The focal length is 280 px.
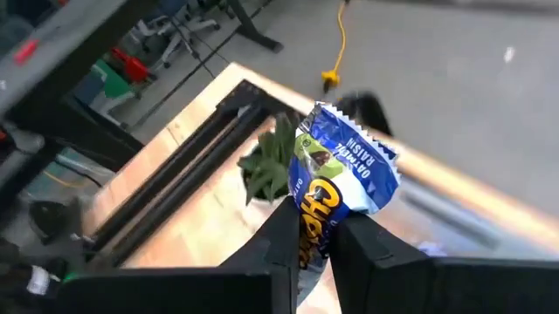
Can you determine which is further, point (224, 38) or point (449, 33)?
point (224, 38)

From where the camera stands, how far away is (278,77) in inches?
76.33

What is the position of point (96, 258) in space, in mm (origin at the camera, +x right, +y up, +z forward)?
(-239, -129, 358)

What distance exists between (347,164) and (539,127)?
4.284 feet

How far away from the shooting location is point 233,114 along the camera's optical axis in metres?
0.401

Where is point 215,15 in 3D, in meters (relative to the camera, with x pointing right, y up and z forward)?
(-0.748, 1.555, 3.079)

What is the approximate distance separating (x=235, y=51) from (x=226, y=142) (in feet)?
7.371

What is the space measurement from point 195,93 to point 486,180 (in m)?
2.042

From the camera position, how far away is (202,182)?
0.370 metres

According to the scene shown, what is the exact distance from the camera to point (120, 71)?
268.7 centimetres

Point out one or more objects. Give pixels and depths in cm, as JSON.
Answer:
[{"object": "blue granola bar", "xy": [342, 178], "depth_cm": 8.8}]

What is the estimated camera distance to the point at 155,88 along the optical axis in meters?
2.666

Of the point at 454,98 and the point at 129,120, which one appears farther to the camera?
the point at 129,120

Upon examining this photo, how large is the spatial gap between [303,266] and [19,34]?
10.188 feet

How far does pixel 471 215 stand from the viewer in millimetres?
206

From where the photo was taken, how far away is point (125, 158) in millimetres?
752

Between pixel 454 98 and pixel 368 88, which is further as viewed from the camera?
pixel 368 88

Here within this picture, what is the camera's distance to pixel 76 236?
39.3cm
